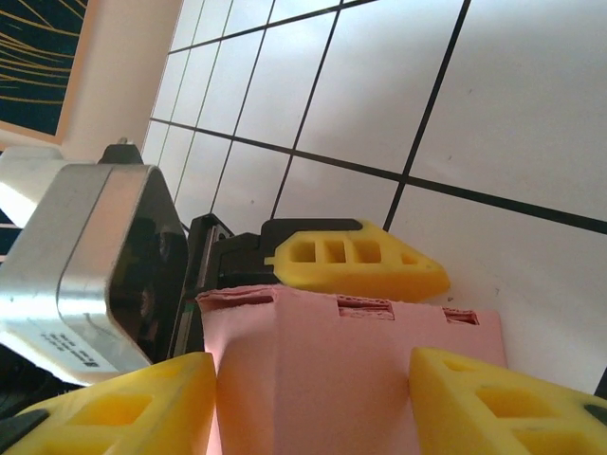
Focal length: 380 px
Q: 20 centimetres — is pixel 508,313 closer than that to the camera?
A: Yep
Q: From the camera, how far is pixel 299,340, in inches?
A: 3.1 inches, roughly.
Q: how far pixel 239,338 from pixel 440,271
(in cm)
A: 8.2 centimetres
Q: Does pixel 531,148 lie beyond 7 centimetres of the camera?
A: Yep
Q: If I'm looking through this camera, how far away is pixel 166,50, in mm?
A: Pixel 166,50 sits about 573 millimetres away.
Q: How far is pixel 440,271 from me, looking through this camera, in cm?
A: That's 13.6 centimetres.
